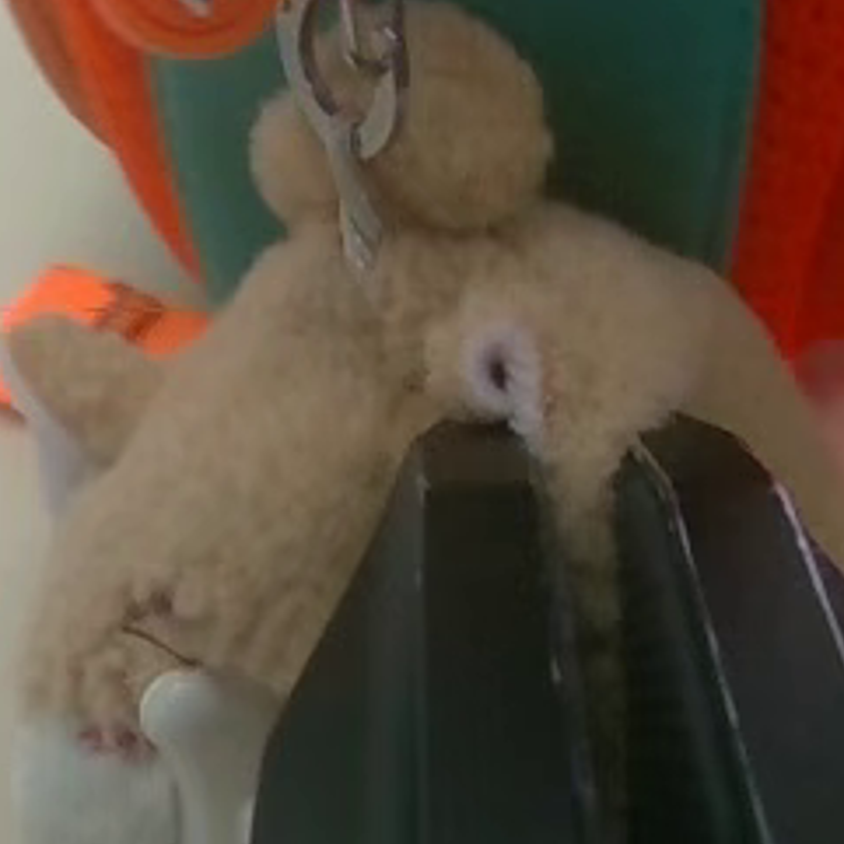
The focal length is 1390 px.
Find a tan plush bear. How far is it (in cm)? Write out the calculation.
Position in the image: (243, 460)
Endpoints: (22, 701), (696, 266)
Size in the image = sqrt((696 - 22)^2 + (701 - 266)^2) = 802 px
Real size: about 5.8 cm
Distance from the camera = focal length * real size / size in the image = 1390 * 5.8 / 802 = 10.1 cm
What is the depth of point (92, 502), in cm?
10.1
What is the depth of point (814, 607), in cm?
7.0
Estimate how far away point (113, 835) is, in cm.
9.6
